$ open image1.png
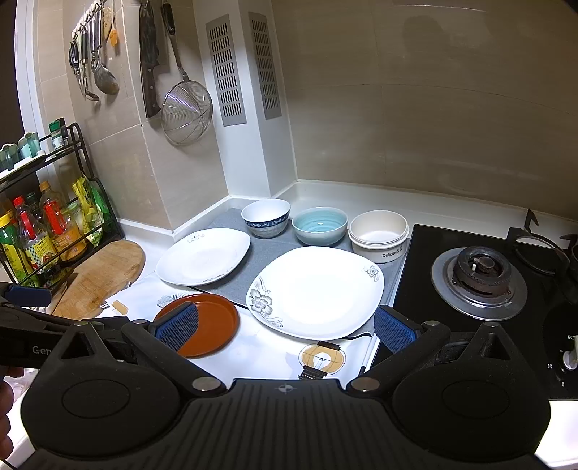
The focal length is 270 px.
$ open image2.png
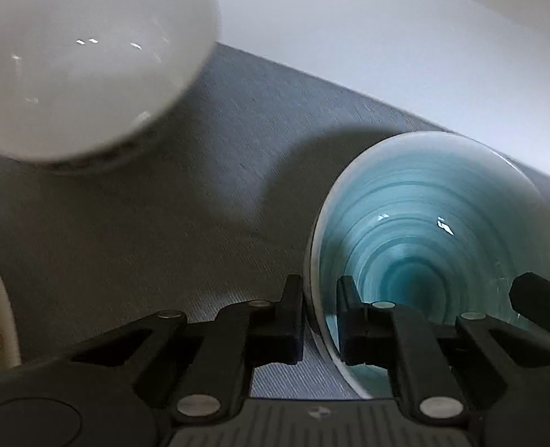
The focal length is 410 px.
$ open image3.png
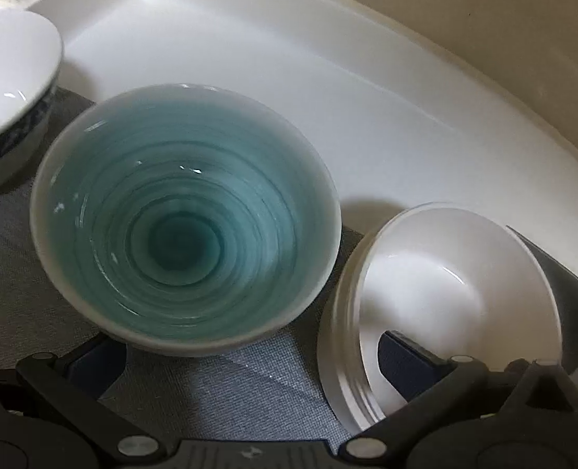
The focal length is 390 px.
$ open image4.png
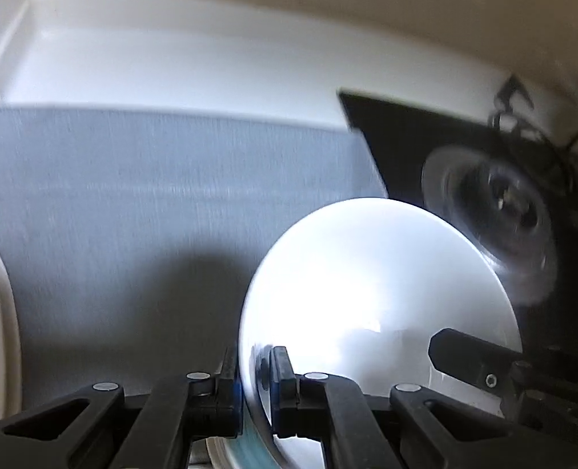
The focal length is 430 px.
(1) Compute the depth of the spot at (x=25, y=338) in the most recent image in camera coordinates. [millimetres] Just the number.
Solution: 237
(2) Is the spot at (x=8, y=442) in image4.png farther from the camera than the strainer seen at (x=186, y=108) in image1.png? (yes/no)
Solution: No
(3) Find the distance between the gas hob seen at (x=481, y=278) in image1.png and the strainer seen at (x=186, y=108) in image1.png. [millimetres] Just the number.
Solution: 695
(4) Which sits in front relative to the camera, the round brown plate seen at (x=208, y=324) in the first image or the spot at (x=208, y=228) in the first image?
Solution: round brown plate seen at (x=208, y=324) in the first image
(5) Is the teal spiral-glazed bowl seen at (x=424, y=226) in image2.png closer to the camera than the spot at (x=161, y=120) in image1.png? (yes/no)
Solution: Yes
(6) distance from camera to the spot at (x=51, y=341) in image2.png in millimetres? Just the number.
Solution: 161
